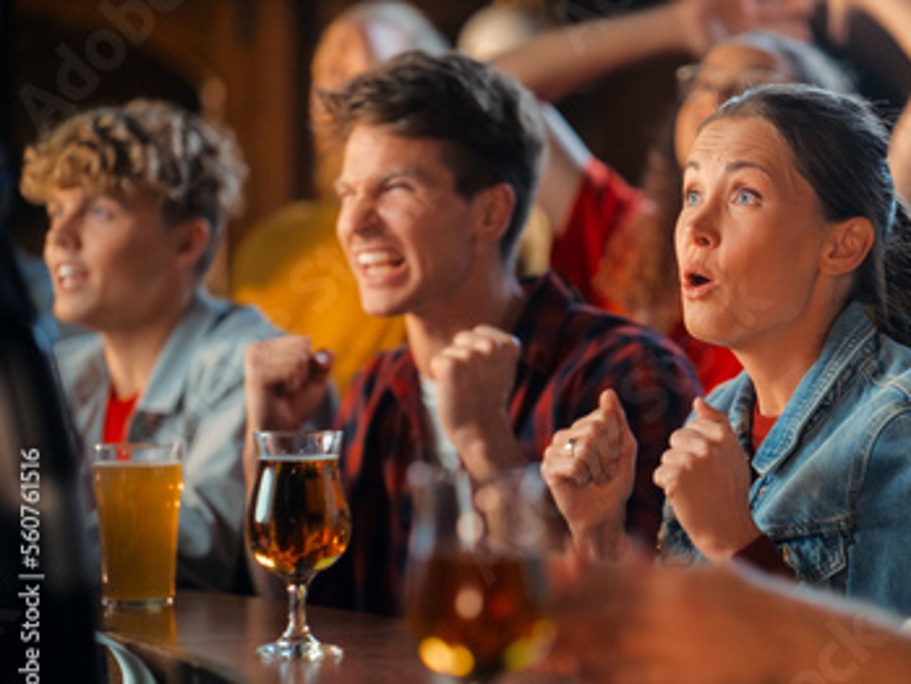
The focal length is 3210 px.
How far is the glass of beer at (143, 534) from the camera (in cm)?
298.6
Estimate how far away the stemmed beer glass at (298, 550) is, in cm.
273.3
